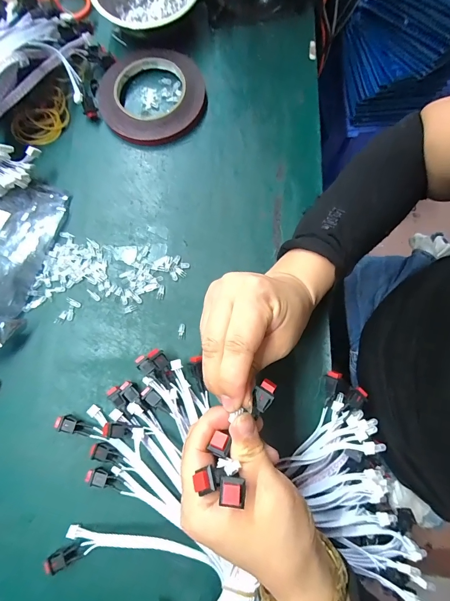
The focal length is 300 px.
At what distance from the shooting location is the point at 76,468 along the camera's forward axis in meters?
0.279

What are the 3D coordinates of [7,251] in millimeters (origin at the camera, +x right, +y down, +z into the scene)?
(-224, -51, 312)

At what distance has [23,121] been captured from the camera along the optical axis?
35.1cm

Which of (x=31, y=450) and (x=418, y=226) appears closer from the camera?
(x=31, y=450)

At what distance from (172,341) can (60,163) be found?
239mm

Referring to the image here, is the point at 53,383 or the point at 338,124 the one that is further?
the point at 338,124

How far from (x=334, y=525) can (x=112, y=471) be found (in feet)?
0.640

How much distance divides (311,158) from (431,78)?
0.497 m

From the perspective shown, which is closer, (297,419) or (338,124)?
(297,419)

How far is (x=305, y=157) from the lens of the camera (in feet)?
1.112

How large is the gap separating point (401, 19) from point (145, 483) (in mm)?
837

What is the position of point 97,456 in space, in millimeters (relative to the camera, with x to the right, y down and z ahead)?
(-112, 137, 266)

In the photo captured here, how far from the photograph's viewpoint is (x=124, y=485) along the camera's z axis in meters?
0.263

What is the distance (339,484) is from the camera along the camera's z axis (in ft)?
0.855

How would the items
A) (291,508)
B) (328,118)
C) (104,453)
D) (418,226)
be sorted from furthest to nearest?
1. (328,118)
2. (418,226)
3. (104,453)
4. (291,508)

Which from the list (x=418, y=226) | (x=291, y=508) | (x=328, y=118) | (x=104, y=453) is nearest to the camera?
(x=291, y=508)

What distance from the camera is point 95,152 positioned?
349mm

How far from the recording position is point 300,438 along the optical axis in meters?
0.277

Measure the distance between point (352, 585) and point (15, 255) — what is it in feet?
1.312

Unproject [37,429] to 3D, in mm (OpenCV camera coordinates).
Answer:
(-174, 120, 281)

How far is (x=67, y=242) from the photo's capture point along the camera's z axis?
32.1cm

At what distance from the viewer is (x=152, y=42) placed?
0.366 meters

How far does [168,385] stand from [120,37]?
1.410ft
